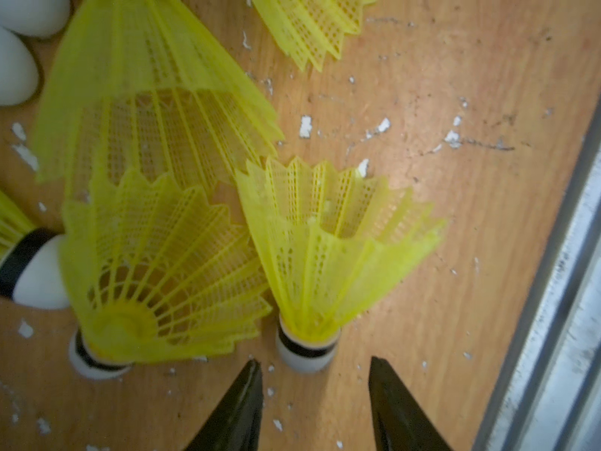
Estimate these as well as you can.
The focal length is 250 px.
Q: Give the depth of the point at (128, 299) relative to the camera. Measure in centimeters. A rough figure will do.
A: 10
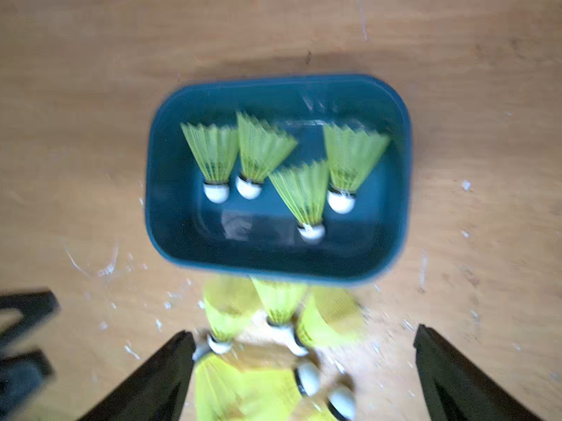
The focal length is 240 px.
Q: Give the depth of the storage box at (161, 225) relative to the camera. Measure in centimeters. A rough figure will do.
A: 25
